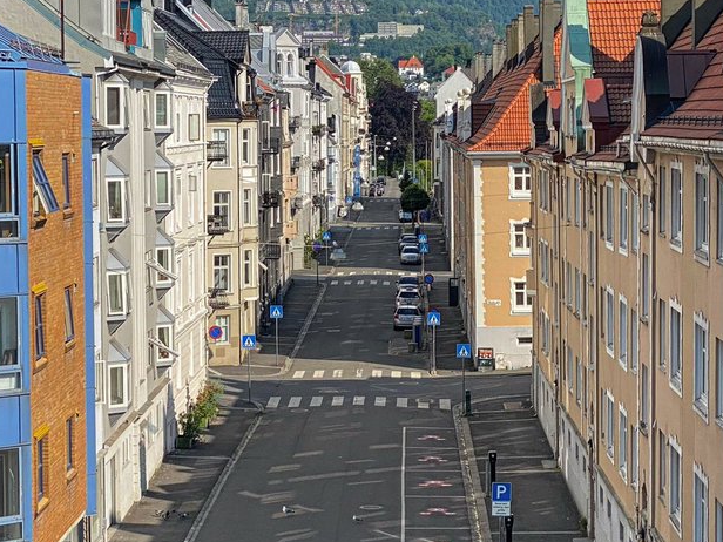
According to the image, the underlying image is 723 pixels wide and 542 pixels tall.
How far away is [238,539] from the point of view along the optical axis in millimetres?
43604

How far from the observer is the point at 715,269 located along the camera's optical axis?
25479mm

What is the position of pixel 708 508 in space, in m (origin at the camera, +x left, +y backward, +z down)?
(-5.30, -26.23, 3.63)

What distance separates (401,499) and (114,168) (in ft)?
42.6

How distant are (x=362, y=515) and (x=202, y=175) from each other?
71.0 feet

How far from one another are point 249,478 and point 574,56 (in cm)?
1607

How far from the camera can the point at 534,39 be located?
74.8 meters

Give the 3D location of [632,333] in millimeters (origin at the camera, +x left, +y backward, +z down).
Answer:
(-5633, -35801, 1308)

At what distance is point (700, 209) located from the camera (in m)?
27.2

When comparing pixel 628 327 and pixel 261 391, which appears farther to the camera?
pixel 261 391

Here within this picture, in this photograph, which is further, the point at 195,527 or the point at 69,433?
the point at 195,527

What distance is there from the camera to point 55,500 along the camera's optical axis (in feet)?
92.0

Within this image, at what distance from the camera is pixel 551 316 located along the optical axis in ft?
181

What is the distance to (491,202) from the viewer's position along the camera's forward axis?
7171 centimetres

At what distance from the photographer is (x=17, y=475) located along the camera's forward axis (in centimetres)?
2514

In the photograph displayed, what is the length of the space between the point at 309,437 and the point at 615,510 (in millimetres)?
21835

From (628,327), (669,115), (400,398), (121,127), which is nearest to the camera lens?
(669,115)

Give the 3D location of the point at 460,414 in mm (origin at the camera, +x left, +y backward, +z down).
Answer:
(-3576, -61974, 5183)

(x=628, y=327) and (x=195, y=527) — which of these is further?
(x=195, y=527)

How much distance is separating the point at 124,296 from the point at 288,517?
769cm

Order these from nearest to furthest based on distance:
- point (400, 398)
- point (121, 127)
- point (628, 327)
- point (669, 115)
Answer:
point (669, 115) → point (628, 327) → point (121, 127) → point (400, 398)

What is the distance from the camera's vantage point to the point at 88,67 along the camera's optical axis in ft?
137

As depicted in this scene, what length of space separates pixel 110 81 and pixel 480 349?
31785mm
